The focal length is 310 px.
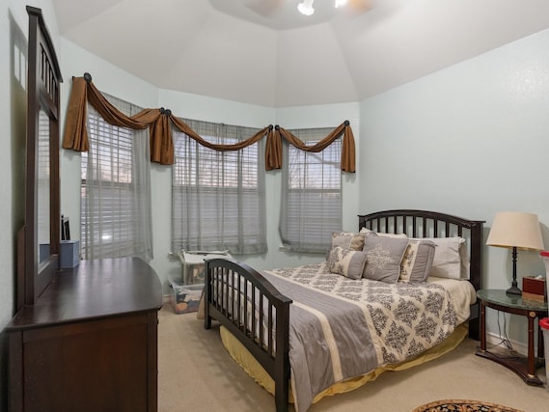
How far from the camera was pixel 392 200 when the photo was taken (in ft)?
12.4

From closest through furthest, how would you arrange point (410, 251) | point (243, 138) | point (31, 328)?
point (31, 328) < point (410, 251) < point (243, 138)

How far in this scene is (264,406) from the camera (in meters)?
1.91

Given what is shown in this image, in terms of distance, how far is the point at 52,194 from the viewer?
1.87 m

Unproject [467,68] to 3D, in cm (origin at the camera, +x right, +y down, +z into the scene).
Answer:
(189, -134, 302)

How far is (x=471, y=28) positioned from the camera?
9.07ft

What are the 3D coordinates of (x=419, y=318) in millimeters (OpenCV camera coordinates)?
(1094, 851, 2337)

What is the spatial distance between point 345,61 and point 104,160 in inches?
117

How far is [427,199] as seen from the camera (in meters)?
3.38

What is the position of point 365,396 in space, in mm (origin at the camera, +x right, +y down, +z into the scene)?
(593, 1238, 2030)

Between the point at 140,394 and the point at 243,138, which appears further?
the point at 243,138

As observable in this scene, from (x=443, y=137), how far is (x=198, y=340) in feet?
10.3

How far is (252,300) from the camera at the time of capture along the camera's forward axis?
7.14ft

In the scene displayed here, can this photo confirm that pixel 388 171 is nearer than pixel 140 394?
No

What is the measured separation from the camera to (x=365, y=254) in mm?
2983

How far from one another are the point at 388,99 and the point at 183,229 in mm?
3033

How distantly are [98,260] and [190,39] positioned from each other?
2620 millimetres

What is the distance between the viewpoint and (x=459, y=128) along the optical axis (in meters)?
3.08

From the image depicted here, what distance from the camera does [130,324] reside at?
3.95 ft

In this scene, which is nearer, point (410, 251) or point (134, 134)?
point (410, 251)

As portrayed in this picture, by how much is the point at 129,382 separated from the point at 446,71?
12.1ft

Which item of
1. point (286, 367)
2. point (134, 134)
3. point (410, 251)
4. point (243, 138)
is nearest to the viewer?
point (286, 367)

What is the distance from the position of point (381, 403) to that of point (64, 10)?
12.3 feet
